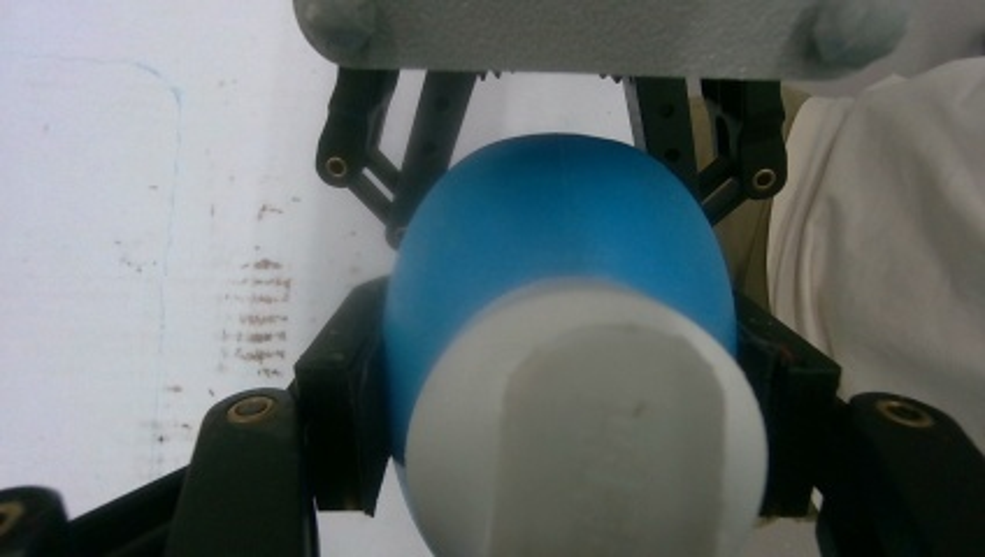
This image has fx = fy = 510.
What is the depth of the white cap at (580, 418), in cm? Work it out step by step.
True size ≈ 4.2 cm
Edges: (412, 418), (760, 418)
Size in pixels = 760 − 412 = 348 px
Depth = focal length × true size / size in pixels = 510 × 4.2 / 348 = 6.2 cm
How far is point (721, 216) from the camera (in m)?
0.12
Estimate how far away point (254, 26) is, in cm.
31.2
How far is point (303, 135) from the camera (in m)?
0.31
